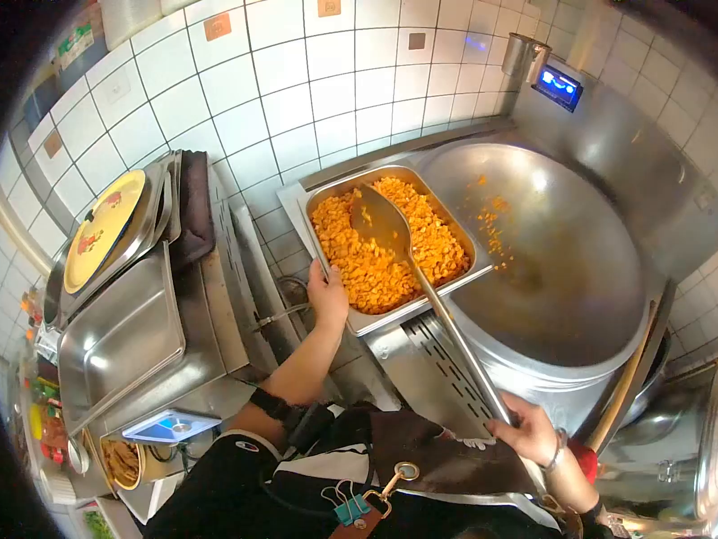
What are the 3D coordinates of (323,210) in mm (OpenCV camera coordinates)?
(-75, -123, 564)

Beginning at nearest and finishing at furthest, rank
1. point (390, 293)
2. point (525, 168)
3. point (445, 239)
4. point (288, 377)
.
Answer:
point (288, 377) → point (390, 293) → point (445, 239) → point (525, 168)

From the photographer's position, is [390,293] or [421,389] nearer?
[390,293]

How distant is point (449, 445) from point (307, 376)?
0.633 ft

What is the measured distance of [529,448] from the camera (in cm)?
22.7

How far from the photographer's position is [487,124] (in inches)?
42.05

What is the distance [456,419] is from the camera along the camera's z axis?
48.8cm

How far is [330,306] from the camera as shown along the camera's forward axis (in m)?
0.399

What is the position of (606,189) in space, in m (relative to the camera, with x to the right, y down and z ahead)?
(1.147, -0.412, 0.870)

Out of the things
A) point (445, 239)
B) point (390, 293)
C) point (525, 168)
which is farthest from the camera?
point (525, 168)

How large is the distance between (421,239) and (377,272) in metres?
0.098

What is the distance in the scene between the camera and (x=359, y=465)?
192mm

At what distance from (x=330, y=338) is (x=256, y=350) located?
0.407 ft

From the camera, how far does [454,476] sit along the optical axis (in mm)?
191

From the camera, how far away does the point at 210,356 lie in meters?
0.286

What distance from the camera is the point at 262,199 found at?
0.951m

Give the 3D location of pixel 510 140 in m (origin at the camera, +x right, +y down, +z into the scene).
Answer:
(0.698, -0.636, 1.068)

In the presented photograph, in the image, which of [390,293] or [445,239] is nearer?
[390,293]

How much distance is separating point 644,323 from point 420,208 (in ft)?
2.567

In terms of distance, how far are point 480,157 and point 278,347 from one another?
889 millimetres

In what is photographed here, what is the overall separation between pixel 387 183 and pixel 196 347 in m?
0.470

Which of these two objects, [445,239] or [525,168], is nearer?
[445,239]

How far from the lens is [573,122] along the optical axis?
3.119ft
